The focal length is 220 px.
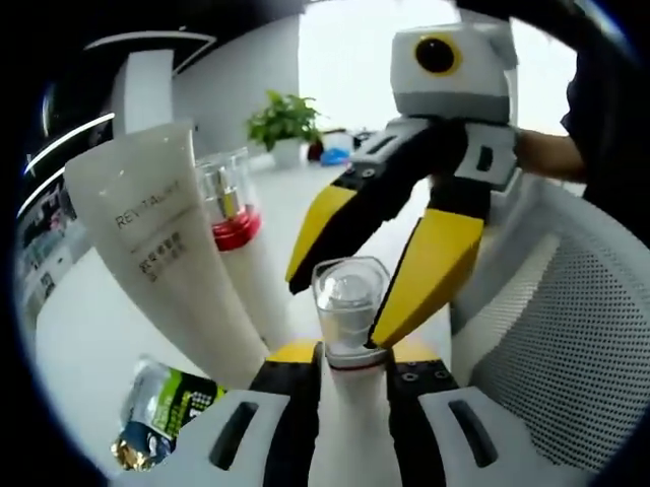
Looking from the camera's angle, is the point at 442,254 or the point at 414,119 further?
the point at 414,119

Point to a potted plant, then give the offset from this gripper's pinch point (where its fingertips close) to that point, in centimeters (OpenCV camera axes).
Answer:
(284, 122), offset (-23.9, -56.0, 60.6)

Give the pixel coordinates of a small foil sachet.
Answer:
(163, 411)

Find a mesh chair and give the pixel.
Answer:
(569,304)

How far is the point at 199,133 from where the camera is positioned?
6.838ft

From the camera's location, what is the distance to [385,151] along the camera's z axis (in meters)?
0.10

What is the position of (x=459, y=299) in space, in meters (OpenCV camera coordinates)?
(0.124, 0.055, 0.207)

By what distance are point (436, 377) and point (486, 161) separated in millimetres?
94

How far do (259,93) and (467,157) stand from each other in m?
2.63

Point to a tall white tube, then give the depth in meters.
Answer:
[168,244], 0.058 meters

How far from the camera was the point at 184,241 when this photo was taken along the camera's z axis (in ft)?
0.21

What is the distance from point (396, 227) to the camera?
0.36 meters

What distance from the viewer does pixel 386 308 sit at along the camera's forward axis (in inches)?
2.38

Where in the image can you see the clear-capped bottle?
(348, 304)

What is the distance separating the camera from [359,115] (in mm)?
1817

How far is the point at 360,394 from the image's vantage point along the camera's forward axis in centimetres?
13.9

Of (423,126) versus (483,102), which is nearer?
(483,102)

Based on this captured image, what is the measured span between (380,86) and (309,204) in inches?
75.09

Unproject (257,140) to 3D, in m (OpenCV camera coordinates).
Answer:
(-0.377, -0.468, 0.785)

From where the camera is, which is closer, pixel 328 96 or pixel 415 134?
pixel 415 134

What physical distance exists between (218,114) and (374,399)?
301.7 centimetres

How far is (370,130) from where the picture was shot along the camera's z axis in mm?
1378

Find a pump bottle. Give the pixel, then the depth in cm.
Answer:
(233, 218), 9.7 cm
